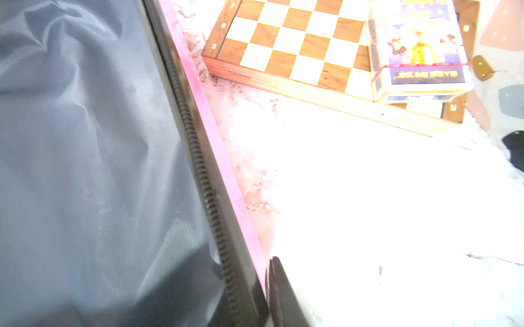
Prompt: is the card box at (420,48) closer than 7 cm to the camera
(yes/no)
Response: no

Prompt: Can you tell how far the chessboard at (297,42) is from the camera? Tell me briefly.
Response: The chessboard at (297,42) sits about 17.4 cm away.

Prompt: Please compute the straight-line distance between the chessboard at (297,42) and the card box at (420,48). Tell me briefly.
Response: It comes to 9.7 cm.

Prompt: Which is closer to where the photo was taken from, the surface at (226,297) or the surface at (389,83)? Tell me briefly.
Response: The surface at (226,297) is closer to the camera.

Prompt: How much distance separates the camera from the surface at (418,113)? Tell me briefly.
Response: About 15.2 cm from the camera.

